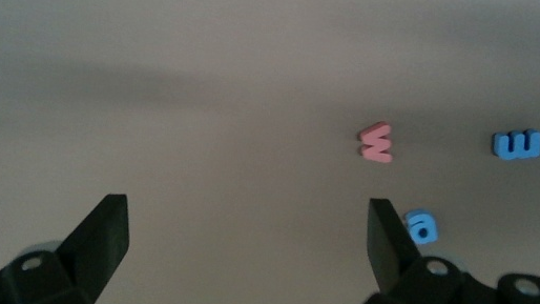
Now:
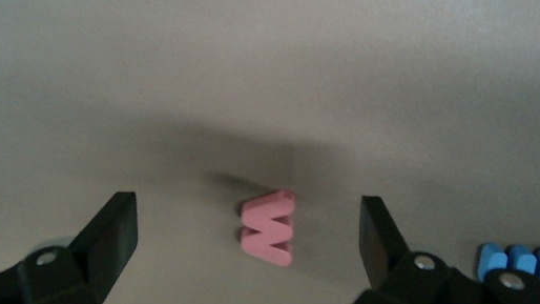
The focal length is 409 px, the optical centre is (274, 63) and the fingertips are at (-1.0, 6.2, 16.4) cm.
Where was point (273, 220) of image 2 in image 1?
[380, 138]
